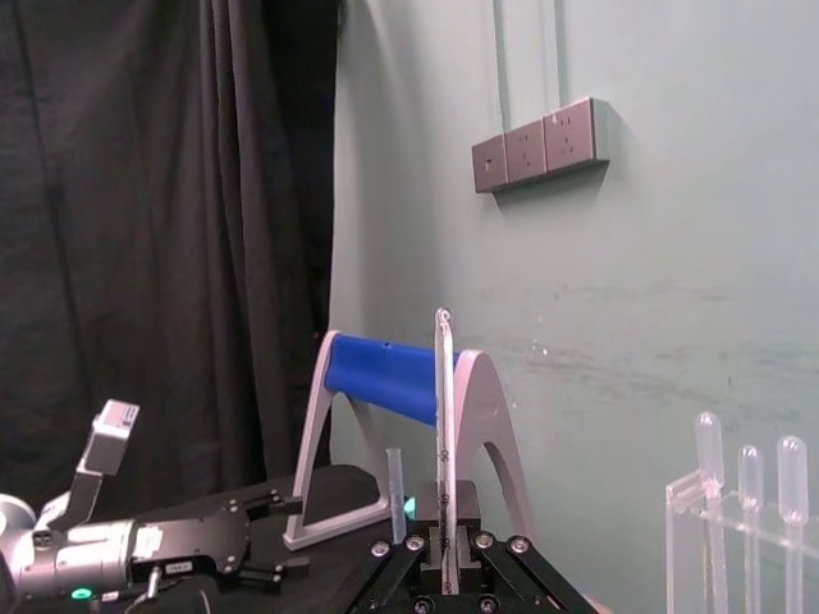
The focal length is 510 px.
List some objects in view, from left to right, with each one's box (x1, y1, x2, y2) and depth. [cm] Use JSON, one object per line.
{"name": "black curtain", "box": [0, 0, 338, 517], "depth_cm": 118.8}
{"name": "blue and white stand", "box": [283, 331, 539, 550], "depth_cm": 52.8}
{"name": "clear plastic tube", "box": [386, 448, 407, 544], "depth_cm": 61.1}
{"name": "wall power socket", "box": [505, 120, 546, 184], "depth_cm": 80.6}
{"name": "wall power socket", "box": [543, 98, 609, 173], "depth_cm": 72.3}
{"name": "clear acrylic rack", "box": [665, 413, 819, 614], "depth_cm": 36.0}
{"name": "plastic dropper pipette", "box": [696, 412, 728, 614], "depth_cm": 33.4}
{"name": "clear plastic tube", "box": [696, 412, 724, 496], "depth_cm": 33.4}
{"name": "plastic dropper pipette", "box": [738, 445, 764, 614], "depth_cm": 31.6}
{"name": "plastic dropper pipette", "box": [778, 436, 809, 614], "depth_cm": 29.6}
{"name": "clear plastic tube", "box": [778, 436, 809, 526], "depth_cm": 29.6}

